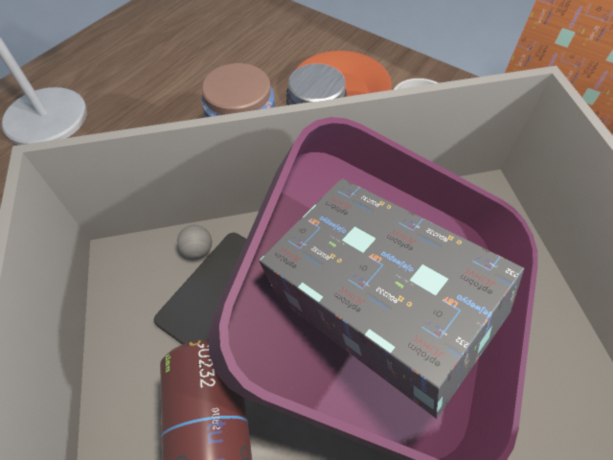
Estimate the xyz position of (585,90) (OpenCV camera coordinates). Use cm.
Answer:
(38.0, -19.0, 61.5)

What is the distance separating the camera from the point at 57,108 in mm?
714

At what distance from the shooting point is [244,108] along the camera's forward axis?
0.52 metres

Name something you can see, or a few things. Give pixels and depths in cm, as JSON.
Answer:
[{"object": "ball", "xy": [194, 241], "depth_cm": 54.5}, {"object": "box", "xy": [394, 290], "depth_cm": 33.2}]

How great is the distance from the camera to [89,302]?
54.5 cm

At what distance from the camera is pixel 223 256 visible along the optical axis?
569 mm

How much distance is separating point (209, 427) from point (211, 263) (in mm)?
236

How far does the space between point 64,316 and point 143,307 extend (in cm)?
8.6

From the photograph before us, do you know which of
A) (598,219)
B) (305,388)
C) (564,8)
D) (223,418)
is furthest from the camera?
(564,8)

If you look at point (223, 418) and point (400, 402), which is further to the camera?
point (400, 402)

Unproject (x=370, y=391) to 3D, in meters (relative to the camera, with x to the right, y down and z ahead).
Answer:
(0.061, 0.153, 0.429)

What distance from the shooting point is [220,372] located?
1.216 feet

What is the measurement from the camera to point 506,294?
1.037ft

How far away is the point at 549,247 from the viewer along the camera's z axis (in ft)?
1.89

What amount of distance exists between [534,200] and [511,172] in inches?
2.31

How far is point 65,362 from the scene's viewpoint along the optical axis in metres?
0.46

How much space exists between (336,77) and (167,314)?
1.145 ft

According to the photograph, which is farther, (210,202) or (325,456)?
(210,202)
